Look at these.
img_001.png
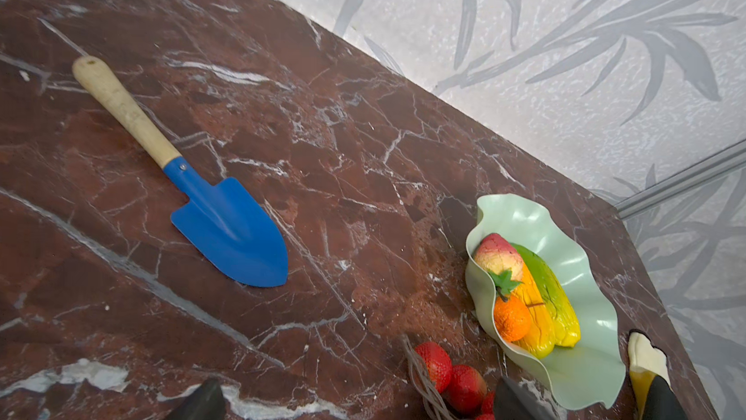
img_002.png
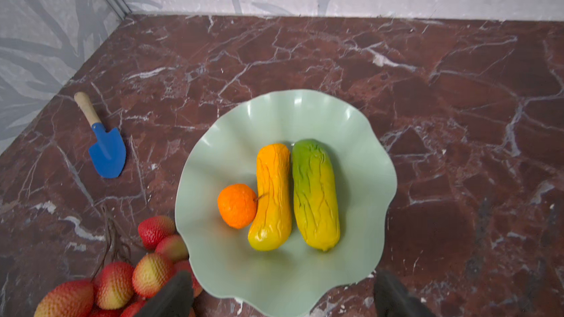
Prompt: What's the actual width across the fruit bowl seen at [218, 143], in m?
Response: 0.214

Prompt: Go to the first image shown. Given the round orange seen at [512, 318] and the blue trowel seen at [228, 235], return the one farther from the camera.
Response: round orange

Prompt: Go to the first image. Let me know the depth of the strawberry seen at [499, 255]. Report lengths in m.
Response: 0.304

